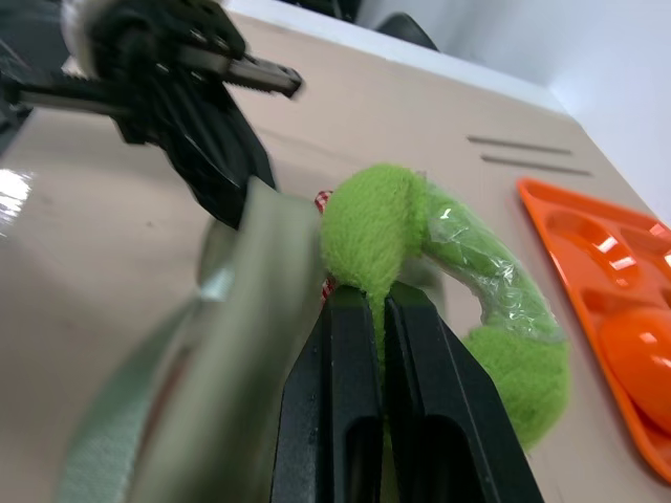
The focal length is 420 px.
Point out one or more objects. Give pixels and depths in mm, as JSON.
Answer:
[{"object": "lime plush", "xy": [375, 225], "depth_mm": 94}]

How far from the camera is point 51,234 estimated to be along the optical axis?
0.273 metres

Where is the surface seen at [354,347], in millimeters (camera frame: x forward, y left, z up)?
(69, -4, -16)

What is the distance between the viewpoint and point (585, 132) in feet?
2.399

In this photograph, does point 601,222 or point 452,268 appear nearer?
point 452,268

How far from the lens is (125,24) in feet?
0.491

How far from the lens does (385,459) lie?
0.252 ft

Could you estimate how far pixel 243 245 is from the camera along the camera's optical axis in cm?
10.6

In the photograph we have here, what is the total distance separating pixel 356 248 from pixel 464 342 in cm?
3.2

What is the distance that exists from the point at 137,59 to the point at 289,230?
0.095m

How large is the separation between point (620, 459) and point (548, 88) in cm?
75.4

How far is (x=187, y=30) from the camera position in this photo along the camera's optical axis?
0.151m

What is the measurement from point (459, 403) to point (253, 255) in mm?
60

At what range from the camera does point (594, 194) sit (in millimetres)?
569

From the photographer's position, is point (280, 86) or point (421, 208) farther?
point (280, 86)

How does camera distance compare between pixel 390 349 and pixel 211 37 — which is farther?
pixel 211 37

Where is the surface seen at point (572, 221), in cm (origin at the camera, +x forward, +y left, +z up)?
(48.5, -28.6, 3.5)

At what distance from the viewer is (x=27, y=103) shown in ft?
0.470
